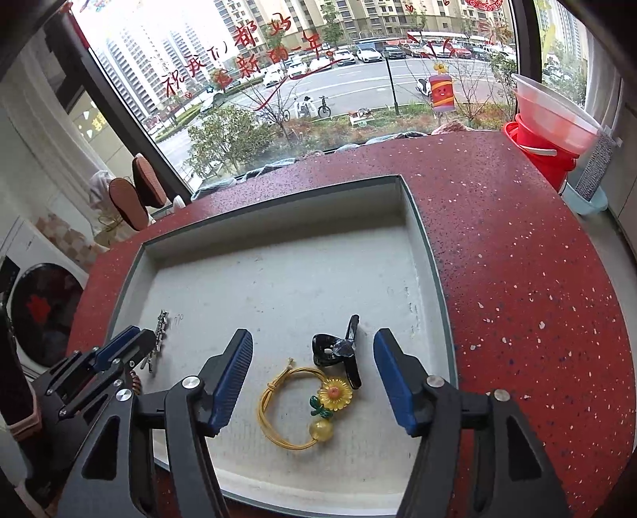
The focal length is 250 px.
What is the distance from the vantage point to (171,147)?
0.92 m

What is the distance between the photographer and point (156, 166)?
93.1cm

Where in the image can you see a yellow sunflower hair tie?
(297, 403)

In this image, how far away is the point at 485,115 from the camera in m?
0.69

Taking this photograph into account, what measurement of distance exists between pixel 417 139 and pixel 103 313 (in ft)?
1.68

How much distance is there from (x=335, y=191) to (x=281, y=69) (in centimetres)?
82.2

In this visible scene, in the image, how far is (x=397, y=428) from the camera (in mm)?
114

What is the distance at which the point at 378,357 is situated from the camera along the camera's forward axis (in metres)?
0.11

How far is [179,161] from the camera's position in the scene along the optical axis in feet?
3.28

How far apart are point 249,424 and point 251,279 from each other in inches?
4.61

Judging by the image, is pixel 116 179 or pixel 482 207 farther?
pixel 116 179

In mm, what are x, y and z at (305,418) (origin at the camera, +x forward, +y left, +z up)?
(132, 4, -90)

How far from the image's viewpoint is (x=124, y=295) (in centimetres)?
22.0

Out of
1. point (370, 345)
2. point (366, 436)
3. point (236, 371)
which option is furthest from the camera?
point (370, 345)

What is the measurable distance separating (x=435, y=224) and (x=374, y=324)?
10.0 centimetres

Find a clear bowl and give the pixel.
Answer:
[550, 132]

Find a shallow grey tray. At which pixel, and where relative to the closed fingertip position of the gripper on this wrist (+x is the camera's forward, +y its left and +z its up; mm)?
(131, 275), offset (105, 215, 33)

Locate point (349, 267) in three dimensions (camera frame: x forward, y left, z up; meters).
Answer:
(0.182, -0.028, 0.003)

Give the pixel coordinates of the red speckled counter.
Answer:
(518, 279)

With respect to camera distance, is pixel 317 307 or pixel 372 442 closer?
pixel 372 442

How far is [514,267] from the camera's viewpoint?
0.452ft
